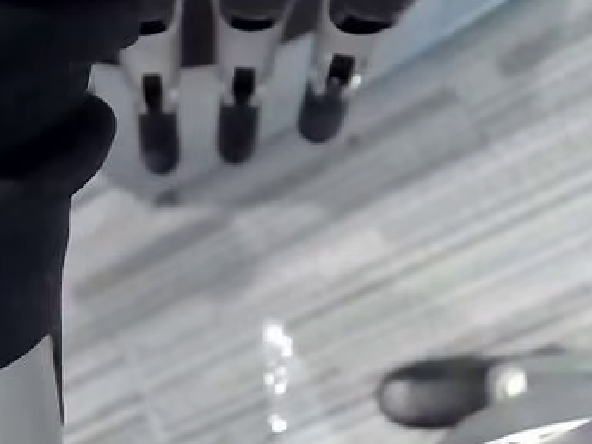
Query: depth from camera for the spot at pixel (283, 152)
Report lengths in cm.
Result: approximately 61.4 cm
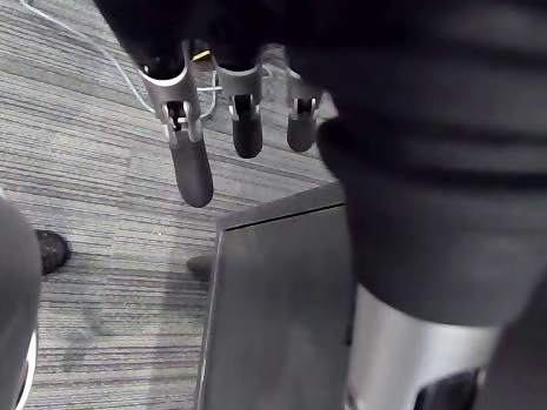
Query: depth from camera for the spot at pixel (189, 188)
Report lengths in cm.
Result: approximately 16.7 cm
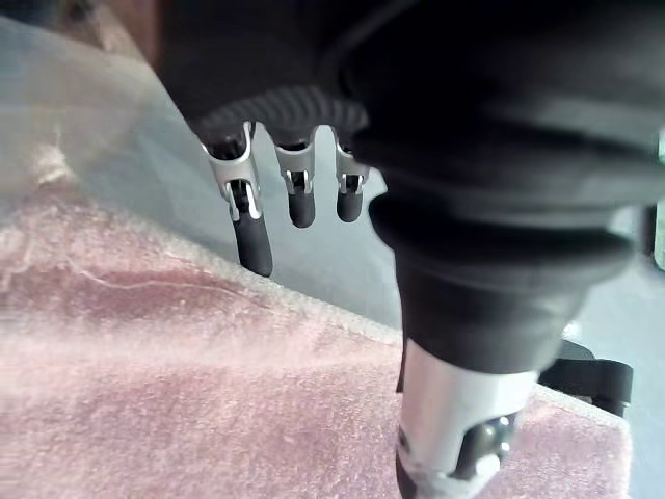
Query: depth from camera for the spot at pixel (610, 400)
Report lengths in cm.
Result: approximately 17.4 cm
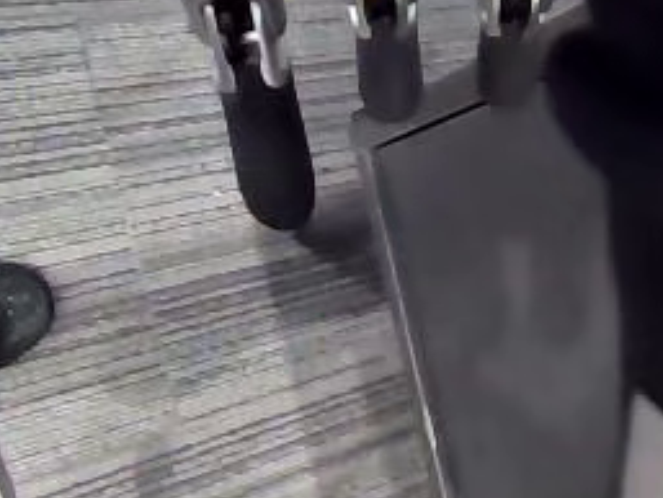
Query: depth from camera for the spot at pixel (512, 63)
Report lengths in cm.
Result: approximately 17.0 cm
